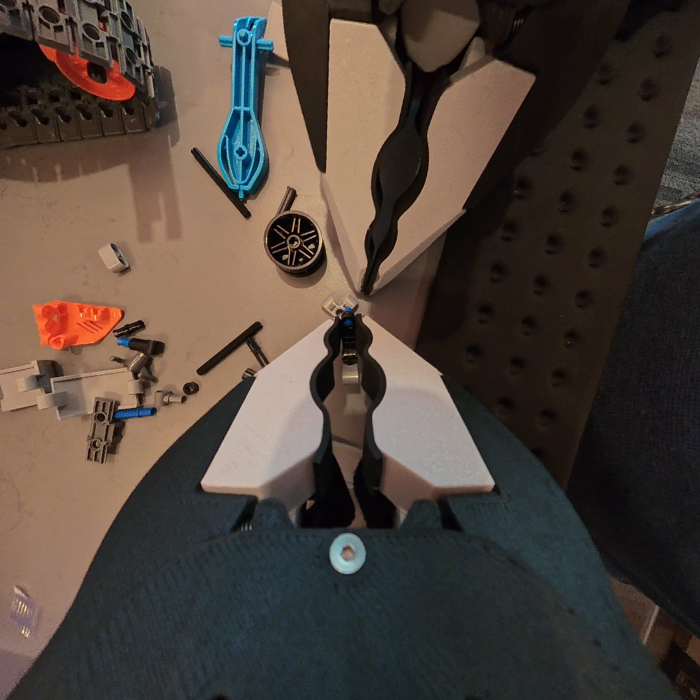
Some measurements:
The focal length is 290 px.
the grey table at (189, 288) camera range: 6.8 inches.
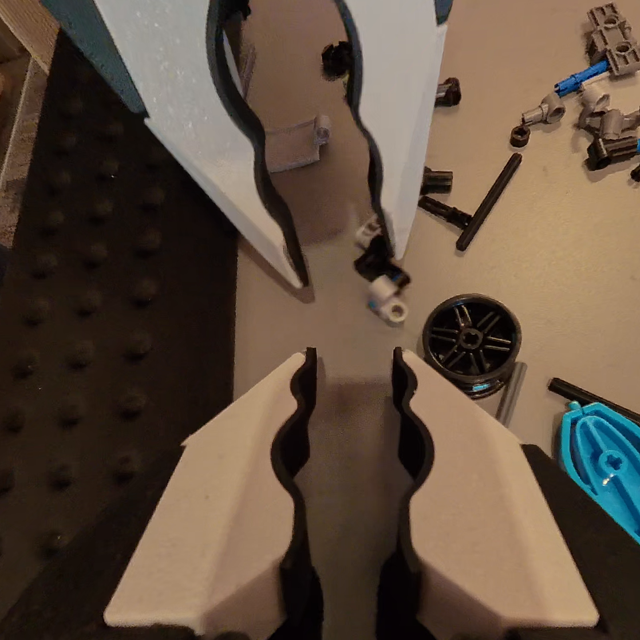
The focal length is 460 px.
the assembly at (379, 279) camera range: 7.1 inches.
